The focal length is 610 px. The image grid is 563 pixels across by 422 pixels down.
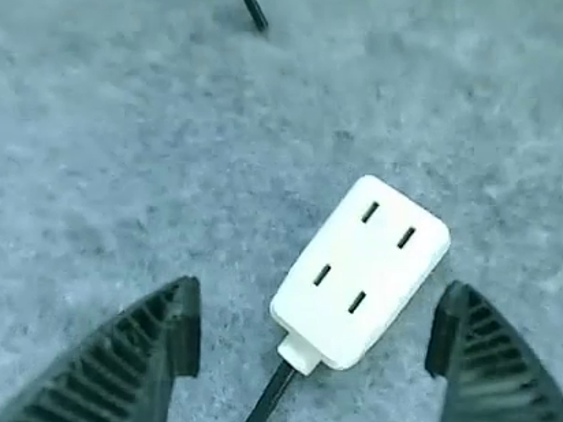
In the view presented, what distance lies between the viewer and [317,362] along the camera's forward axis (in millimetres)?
184

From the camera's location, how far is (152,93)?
8.77 inches

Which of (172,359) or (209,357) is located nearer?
(172,359)

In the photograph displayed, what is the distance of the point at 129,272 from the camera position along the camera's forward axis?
20.5 centimetres

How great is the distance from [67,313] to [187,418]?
0.055m

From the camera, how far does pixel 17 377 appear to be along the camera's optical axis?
0.670 feet

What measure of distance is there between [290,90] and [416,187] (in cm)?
5.5

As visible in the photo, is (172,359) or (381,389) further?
(381,389)

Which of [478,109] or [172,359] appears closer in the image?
[172,359]

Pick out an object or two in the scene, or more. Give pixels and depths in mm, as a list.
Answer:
- white corded socket (360,271): 169 mm

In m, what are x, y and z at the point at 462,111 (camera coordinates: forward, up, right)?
(0.196, 0.031, 0.057)

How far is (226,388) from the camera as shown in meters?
0.188

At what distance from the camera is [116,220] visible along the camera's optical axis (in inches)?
8.33

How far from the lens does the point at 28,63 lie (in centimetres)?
23.9

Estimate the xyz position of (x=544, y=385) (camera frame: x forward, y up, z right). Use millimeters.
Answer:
(100, -27, 41)

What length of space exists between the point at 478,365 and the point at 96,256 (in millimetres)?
142

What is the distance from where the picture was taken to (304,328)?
0.170 meters

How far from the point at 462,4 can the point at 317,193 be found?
80 mm
